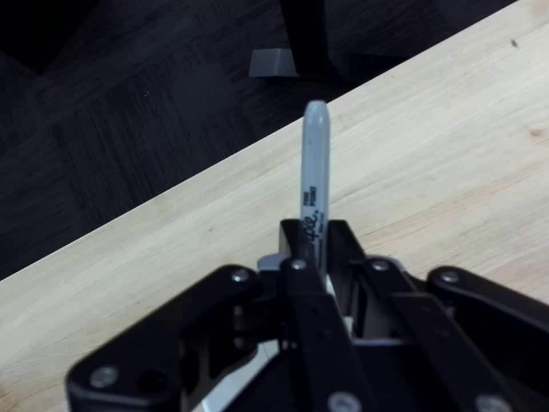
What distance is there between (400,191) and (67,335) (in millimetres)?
271

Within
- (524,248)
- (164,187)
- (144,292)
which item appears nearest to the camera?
(524,248)

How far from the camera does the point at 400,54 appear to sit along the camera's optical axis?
1.218m

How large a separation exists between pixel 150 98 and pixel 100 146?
0.223 metres

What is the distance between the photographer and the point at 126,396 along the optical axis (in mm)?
79

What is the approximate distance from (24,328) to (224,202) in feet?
0.629

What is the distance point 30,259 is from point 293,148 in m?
1.288

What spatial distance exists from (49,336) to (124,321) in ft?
0.217

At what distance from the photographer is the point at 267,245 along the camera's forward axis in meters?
0.302

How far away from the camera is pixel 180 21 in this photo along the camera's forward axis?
52.18 inches

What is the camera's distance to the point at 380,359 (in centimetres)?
9.3

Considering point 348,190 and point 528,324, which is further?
point 348,190

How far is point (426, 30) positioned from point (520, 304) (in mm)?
1272

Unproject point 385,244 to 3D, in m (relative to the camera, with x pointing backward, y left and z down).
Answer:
(-0.291, -0.074, 0.026)

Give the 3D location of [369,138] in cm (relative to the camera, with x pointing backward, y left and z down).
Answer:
(-30.3, -6.6, -4.7)

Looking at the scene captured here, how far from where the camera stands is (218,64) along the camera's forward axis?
128.2cm

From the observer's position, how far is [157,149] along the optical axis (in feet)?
4.185

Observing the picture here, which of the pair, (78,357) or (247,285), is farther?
(78,357)

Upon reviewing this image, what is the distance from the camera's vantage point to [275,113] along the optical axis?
1.230 meters

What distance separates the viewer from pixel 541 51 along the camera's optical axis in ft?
0.965

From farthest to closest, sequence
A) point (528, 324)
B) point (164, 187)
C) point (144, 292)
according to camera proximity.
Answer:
point (164, 187), point (144, 292), point (528, 324)

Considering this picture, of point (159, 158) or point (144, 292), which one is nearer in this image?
point (144, 292)

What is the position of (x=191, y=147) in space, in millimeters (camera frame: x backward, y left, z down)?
(-1258, 254, -178)
